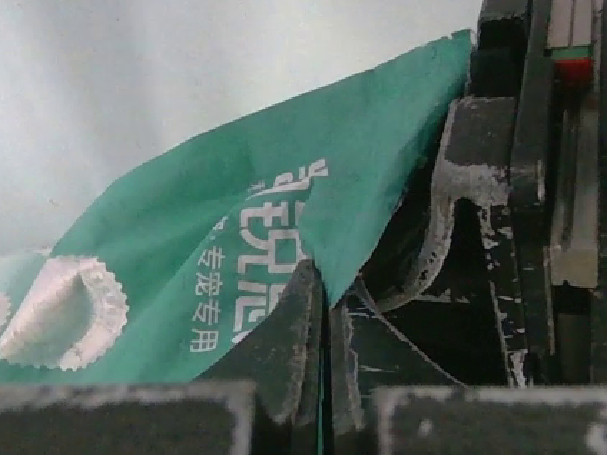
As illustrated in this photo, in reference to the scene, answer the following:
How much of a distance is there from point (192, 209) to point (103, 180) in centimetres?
24.8

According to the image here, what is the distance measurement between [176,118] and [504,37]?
334 millimetres

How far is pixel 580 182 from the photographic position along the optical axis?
9.8cm

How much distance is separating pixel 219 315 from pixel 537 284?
89 millimetres

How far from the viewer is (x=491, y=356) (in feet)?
0.45

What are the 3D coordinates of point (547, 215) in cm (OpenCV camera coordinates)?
(3.9, -0.2, 9.7)

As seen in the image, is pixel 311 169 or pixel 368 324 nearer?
pixel 368 324

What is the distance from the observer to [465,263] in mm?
124

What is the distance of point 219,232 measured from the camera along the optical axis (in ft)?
0.57

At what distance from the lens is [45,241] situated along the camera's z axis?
0.41m

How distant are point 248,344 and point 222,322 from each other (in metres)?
0.07

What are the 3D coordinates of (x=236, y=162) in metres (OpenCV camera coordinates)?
(-0.020, -0.020, 0.193)

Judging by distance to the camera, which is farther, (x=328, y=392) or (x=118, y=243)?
(x=118, y=243)

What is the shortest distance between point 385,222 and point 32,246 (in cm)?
33.8

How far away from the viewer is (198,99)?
437mm

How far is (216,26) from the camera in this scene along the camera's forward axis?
0.45 metres

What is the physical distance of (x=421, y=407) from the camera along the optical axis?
0.03 metres

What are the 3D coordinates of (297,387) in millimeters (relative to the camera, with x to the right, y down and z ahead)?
(-1, 20, 77)

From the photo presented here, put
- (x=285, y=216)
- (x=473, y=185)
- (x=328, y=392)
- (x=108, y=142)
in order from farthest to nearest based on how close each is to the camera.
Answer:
(x=108, y=142) > (x=285, y=216) > (x=473, y=185) > (x=328, y=392)

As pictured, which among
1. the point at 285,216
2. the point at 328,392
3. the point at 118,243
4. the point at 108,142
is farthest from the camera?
the point at 108,142

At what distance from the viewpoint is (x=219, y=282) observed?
0.556ft

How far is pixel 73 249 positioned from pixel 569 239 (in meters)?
0.16

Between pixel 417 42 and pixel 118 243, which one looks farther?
pixel 417 42
